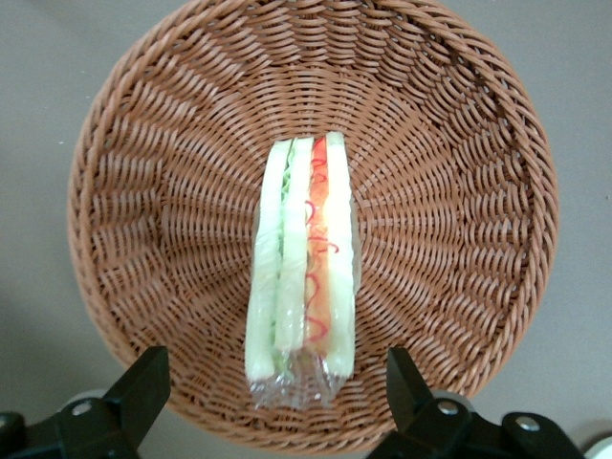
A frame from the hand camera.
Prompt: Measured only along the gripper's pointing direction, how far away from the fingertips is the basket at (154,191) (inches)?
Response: 4.3 inches.

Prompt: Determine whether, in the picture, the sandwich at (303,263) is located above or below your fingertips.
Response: Above.

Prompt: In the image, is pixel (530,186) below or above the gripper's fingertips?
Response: Above.

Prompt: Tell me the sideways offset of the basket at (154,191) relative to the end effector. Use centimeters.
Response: 9.5 centimeters left.

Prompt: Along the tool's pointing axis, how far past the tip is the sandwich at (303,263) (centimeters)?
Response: 2.3 centimeters.

